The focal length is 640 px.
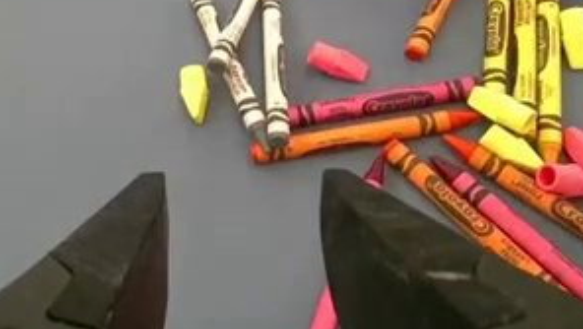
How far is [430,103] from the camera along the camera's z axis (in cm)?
27.4

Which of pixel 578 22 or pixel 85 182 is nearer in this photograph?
pixel 85 182

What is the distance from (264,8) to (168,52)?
0.048 meters

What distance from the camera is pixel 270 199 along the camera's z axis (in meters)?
0.259

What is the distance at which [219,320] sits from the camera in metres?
0.241

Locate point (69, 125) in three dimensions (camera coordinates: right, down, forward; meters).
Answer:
(-0.098, -0.017, 0.271)

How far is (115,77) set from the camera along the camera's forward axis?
281 mm

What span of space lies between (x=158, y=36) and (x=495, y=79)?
0.477 feet

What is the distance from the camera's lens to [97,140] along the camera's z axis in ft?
0.881

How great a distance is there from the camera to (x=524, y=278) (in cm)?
7.5

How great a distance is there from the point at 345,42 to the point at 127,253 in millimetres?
229

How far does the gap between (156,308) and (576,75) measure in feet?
0.787

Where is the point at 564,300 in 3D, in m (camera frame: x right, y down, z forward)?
(0.027, 0.013, 0.071)

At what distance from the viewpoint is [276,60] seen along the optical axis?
271 mm

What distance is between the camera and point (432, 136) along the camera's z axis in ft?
0.889

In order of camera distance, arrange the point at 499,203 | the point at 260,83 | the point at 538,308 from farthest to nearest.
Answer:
the point at 260,83 > the point at 499,203 > the point at 538,308

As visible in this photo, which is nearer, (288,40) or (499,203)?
(499,203)

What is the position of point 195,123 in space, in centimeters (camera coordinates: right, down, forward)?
(-4.1, -1.8, 27.2)

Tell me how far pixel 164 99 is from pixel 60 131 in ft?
0.158

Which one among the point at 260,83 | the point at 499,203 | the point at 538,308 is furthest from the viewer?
the point at 260,83

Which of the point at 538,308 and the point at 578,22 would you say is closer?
the point at 538,308

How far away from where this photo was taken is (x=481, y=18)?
0.964ft

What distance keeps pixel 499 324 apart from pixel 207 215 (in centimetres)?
19.8
